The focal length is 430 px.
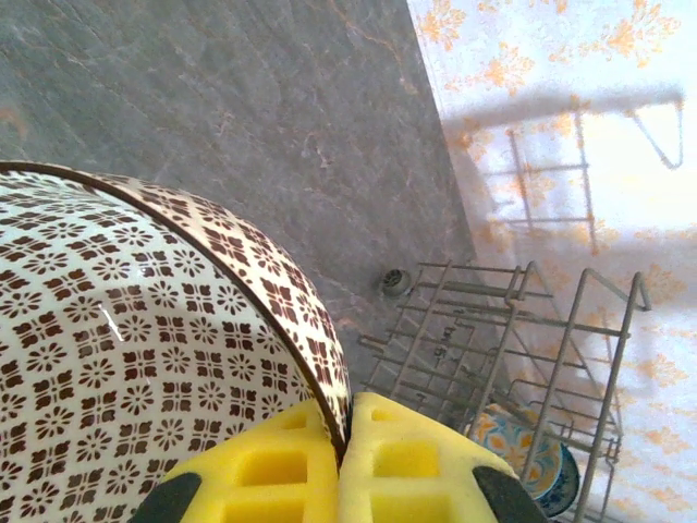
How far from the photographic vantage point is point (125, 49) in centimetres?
28.9

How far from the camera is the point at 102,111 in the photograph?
0.281 metres

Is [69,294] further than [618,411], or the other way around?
[618,411]

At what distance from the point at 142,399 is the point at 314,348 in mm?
89

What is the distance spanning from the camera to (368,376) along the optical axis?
0.484 m

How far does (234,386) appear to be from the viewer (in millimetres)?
134

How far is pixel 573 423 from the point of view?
72.9 centimetres

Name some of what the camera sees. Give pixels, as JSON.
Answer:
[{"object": "rack", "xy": [512, 349]}]

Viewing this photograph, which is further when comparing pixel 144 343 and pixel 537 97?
pixel 537 97

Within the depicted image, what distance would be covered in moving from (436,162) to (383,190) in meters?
0.116

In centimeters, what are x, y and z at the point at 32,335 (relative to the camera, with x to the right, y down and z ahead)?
(-9.0, 2.1, 12.3)

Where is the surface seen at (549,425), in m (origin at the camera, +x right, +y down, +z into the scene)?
(0.368, 0.291, 0.758)

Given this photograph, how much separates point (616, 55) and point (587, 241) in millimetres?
218

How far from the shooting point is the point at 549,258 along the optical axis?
0.583m

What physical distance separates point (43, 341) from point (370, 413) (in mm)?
103

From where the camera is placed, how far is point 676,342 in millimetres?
537

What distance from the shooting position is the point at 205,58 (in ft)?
1.080
